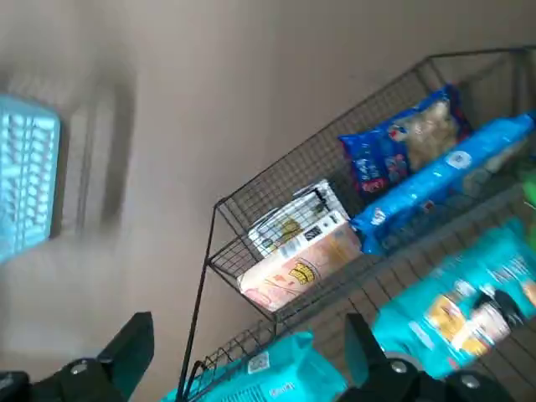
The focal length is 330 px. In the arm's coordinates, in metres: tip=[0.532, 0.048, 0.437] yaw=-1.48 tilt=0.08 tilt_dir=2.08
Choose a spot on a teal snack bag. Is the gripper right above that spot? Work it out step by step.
Teal snack bag: at (450, 317)
Going straight down, the gripper lands at: (282, 197)
Offset right in the image ≈ 0.116 m
Offset up in the image ≈ -0.025 m
Image right, in the arm's axes = (cos(yaw), sin(yaw)) = (cos(-1.48), sin(-1.48)) = (0.091, -0.996)
Image up, in the arm's axes = (-sin(yaw), cos(yaw)) = (0.996, 0.091)
Move = offset right · image right + offset up · image up = 0.116 · (0.091, -0.996) + (-0.025) · (0.996, 0.091) = (-0.014, -0.118) m
Target = tip + move = (0.532, 0.048) + (-0.014, -0.118) = (0.518, -0.070) m
Distance to move = √((-0.014)² + (-0.118)²) = 0.119 m
Lined up (within 0.02 m)? 0.119 ≥ 0.02, so no
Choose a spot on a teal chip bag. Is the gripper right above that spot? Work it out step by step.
Teal chip bag: at (289, 372)
Going straight down, the gripper lands at: (282, 197)
Offset right in the image ≈ 0.017 m
Offset up in the image ≈ -0.066 m
Image right, in the arm's axes = (cos(yaw), sin(yaw)) = (cos(-1.48), sin(-1.48)) = (0.091, -0.996)
Image up, in the arm's axes = (-sin(yaw), cos(yaw)) = (0.996, 0.091)
Move = offset right · image right + offset up · image up = 0.017 · (0.091, -0.996) + (-0.066) · (0.996, 0.091) = (-0.064, -0.023) m
Target = tip + move = (0.532, 0.048) + (-0.064, -0.023) = (0.468, 0.025) m
Distance to move = √((-0.064)² + (-0.023)²) = 0.068 m
Lined up (within 0.02 m)? 0.068 ≥ 0.02, so no
